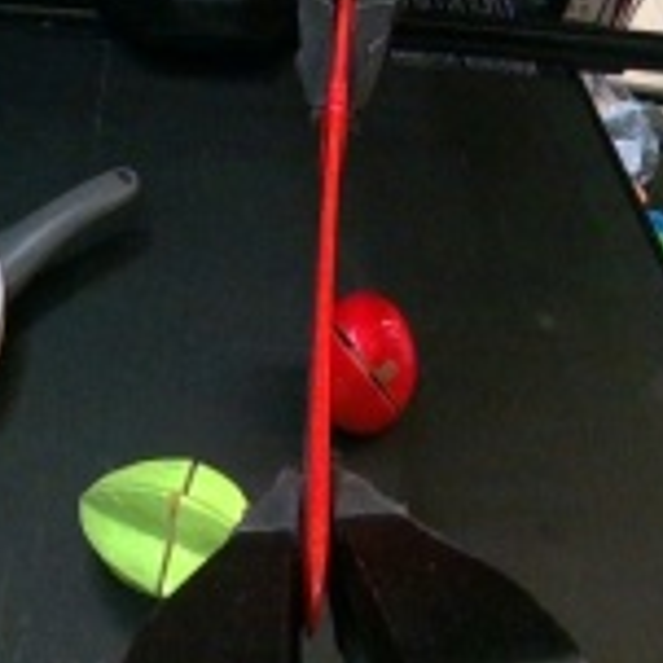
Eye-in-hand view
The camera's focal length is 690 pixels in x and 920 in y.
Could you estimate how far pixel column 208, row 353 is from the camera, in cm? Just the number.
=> 37.5
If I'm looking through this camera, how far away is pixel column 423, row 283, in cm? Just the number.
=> 43.0
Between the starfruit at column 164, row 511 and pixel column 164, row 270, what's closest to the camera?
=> starfruit at column 164, row 511
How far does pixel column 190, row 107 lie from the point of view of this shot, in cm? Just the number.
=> 49.5
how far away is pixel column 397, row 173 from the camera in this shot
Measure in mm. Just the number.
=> 487
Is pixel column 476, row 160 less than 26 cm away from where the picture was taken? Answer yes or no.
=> No.
